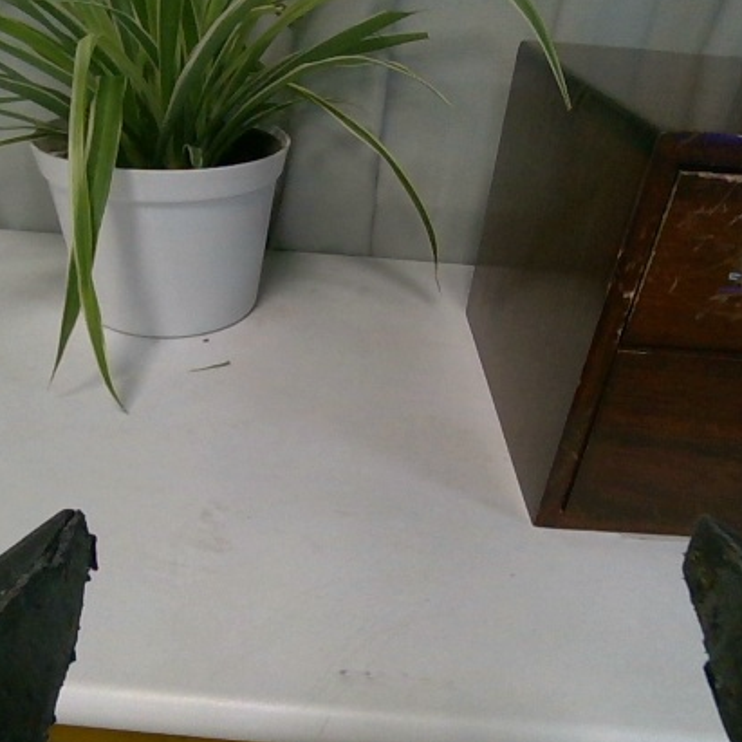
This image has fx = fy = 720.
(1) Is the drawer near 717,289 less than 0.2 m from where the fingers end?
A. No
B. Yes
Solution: A
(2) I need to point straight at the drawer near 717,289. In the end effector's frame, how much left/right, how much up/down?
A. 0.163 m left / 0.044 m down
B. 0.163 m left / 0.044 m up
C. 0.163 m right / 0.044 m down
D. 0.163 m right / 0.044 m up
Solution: C
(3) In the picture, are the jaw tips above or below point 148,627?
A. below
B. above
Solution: B
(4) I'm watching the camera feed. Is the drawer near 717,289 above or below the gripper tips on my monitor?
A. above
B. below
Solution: A
